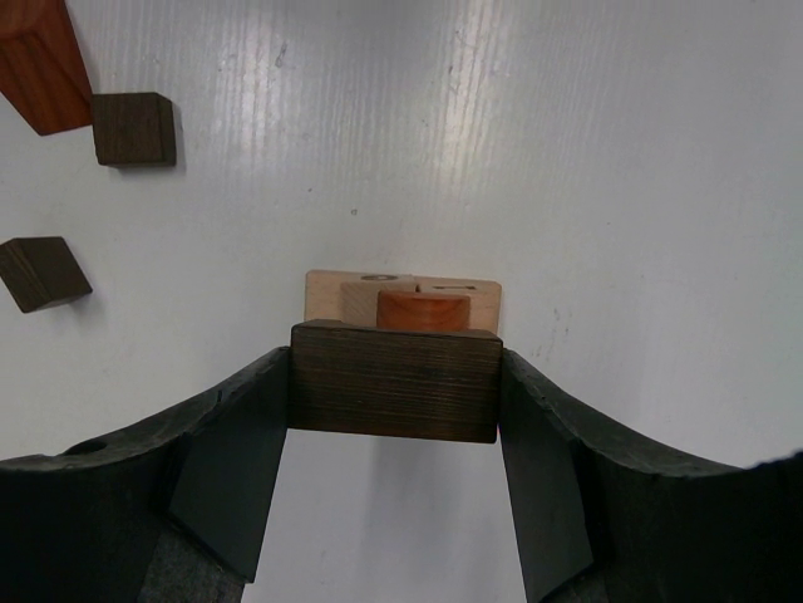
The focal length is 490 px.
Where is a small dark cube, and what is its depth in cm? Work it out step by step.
Pixel: (132, 124)
Edge pixels: (132, 93), (135, 166)
Apparent size = sqrt((135 - 132)^2 + (166 - 93)^2) = 73 px
True size ≈ 3.0 cm
Distance = focal length * true size / apparent size = 490 * 3.0 / 73 = 20.1 cm
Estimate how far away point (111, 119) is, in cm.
21.0
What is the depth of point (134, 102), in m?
0.209
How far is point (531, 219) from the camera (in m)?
0.235
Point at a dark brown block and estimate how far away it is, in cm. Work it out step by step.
Pixel: (360, 380)
Edge pixels: (390, 434), (397, 332)
Apparent size = sqrt((397 - 390)^2 + (434 - 332)^2) = 102 px
True size ≈ 2.9 cm
Distance = focal length * true size / apparent size = 490 * 2.9 / 102 = 13.9 cm
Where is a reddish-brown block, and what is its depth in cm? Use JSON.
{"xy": [43, 72], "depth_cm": 20.2}
